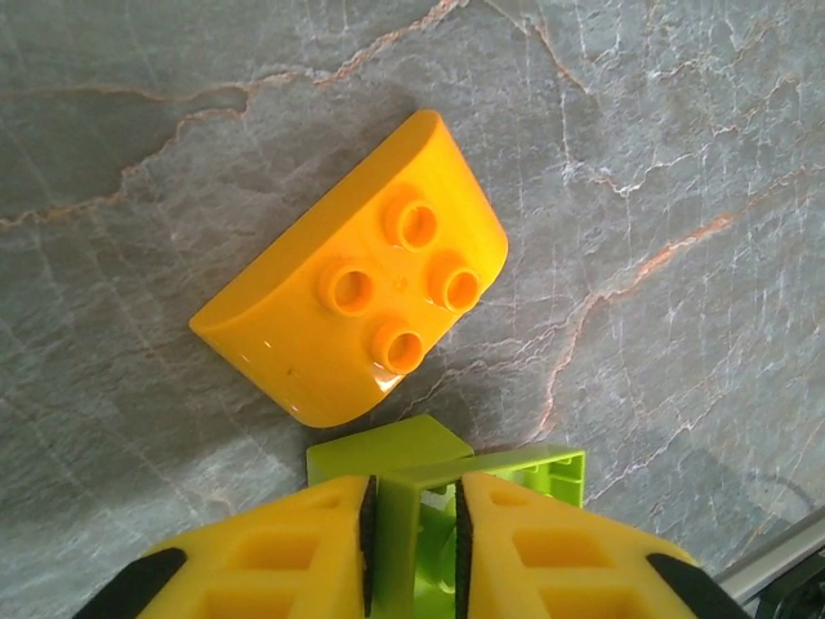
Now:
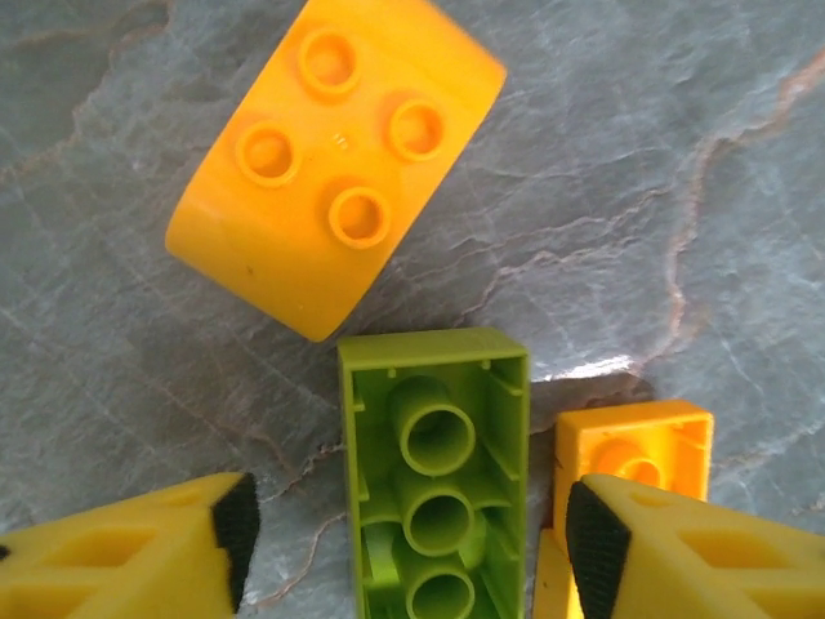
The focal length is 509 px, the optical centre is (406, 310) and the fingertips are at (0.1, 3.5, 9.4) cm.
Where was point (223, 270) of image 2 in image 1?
[262, 367]
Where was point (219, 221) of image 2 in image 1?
[283, 334]
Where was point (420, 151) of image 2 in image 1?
[454, 302]
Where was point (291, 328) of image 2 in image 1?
[292, 414]
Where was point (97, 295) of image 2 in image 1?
[94, 356]
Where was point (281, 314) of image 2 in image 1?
[294, 405]
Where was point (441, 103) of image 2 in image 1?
[478, 272]
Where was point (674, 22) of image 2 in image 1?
[596, 212]
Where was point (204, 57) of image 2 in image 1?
[268, 151]
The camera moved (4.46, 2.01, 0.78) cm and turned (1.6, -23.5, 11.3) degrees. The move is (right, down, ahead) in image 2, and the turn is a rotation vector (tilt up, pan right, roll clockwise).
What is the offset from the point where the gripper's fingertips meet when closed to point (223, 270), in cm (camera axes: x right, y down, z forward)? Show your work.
Match in image 1: (262, 367)
Lens distortion: small
Without the rotation = (262, 367) rotated by (-1.6, 23.5, -11.3) degrees = (488, 386)
Parallax in x = 488 - 223 = 265 px
Pixels from centre = 488 - 406 = 82 px
Depth = (focal length * move right - pixels from centre * move ahead) / parallax = (509 * 4.46 - 82 * 0.78) / 265 = (2270.14 - 63.96) / 265 = 2206.18 / 265 = 8.3 cm
Right of the camera = (x - centre x) * depth / focal length = (223 - 406) * 8.3 / 509 = -3.0 cm
Down from the camera = (y - centre y) * depth / focal length = (270 - 310) * 8.3 / 509 = -0.7 cm
Offset = (right, down, depth) - fingertips = (-3.0, -0.7, 8.3) - (0.1, 3.5, 9.4) = (-3.1, -4.2, -1.1) cm
Between the fingers? no
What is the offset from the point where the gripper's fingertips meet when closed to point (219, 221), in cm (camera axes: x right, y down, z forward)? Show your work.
Match in image 1: (283, 334)
Lens distortion: small
Without the rotation = (283, 334) rotated by (-1.6, 23.5, -11.3) degrees = (502, 351)
Parallax in x = 502 - 219 = 283 px
Pixels from centre = 502 - 406 = 96 px
Depth = (focal length * move right - pixels from centre * move ahead) / parallax = (509 * 4.46 - 96 * 0.78) / 283 = (2270.14 - 74.88) / 283 = 2195.26 / 283 = 7.8 cm
Right of the camera = (x - centre x) * depth / focal length = (219 - 406) * 7.8 / 509 = -2.9 cm
Down from the camera = (y - centre y) * depth / focal length = (221 - 310) * 7.8 / 509 = -1.4 cm
Offset = (right, down, depth) - fingertips = (-2.9, -1.4, 7.8) - (0.1, 3.5, 9.4) = (-3.0, -4.9, -1.6) cm
Between the fingers? no
